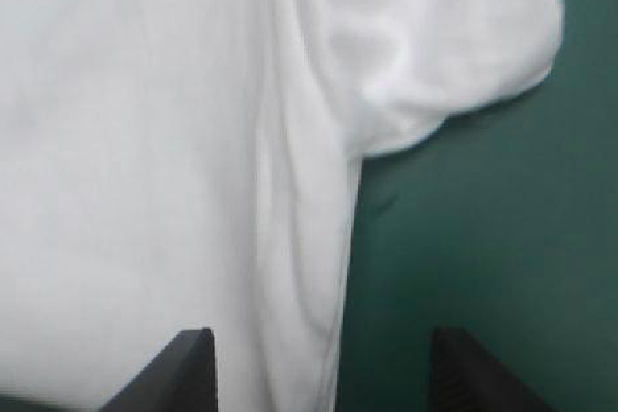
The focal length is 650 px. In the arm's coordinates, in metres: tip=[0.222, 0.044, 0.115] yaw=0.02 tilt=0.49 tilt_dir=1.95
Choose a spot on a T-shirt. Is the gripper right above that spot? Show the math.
T-shirt: at (140, 106)
Where the gripper would land: (342, 351)
Offset right in the picture ≈ -0.054 m
Offset up in the picture ≈ 0.061 m
Picture right, in the arm's axes = (cos(yaw), sin(yaw)) = (cos(0.02), sin(0.02)) = (1.000, 0.020)
Picture up, in the arm's axes = (-sin(yaw), cos(yaw)) = (-0.020, 1.000)
Move = offset right * picture right + offset up * picture up = -0.054 * (1.000, 0.020) + 0.061 * (-0.020, 1.000) = (-0.055, 0.060) m
Target = tip + move = (0.222, 0.044) + (-0.055, 0.060) = (0.167, 0.104) m
Length of the move = sqrt((-0.055)^2 + 0.060^2) = 0.081 m
Lined up (within 0.02 m)? 0.081 >= 0.02, so no
